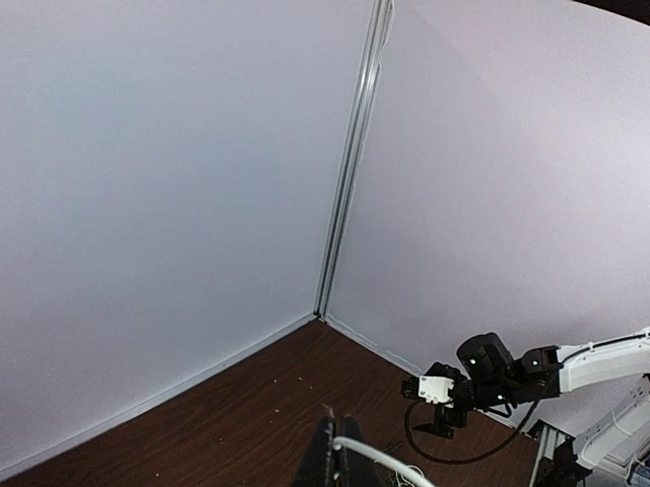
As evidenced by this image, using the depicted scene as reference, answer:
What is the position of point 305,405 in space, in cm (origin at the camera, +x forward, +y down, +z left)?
(68.4, 32.4, 6.1)

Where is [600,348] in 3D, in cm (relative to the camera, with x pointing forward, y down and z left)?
(39.1, 14.1, -39.8)

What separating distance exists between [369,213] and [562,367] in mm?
587

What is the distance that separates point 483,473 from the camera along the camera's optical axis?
1.849 ft

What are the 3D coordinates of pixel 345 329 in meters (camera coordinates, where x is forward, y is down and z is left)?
(0.985, 0.219, -0.035)

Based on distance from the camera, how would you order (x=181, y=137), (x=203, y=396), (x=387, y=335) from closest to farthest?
1. (x=181, y=137)
2. (x=203, y=396)
3. (x=387, y=335)

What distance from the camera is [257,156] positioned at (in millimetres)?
622

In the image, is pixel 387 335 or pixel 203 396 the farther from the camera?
pixel 387 335

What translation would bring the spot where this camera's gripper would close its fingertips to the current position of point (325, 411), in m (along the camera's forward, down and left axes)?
(0.584, 0.282, 0.019)

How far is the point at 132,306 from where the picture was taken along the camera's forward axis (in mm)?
515

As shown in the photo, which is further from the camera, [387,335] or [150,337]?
[387,335]

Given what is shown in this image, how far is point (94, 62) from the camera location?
318 mm

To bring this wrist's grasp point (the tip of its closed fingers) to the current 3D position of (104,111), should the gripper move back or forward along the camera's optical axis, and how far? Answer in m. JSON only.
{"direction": "forward", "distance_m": 0.266}

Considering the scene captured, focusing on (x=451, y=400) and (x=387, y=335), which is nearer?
(x=451, y=400)

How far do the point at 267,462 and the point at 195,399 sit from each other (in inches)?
8.15

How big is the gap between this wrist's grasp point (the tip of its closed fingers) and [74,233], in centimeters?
48.0

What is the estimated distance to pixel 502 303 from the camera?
28.06 inches

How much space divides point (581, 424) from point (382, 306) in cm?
63.4

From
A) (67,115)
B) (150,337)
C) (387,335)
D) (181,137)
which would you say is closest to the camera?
(67,115)

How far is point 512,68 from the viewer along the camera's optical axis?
0.572 m

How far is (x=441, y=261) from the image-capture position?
78.1 centimetres

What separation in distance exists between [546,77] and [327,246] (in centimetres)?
69.2

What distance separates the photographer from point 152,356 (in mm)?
585

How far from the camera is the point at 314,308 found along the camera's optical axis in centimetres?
102.2

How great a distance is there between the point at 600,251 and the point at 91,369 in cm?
99.5

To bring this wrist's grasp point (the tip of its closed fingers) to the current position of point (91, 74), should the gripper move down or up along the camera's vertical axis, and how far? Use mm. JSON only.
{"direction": "up", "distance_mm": 284}

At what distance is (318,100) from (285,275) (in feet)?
1.384
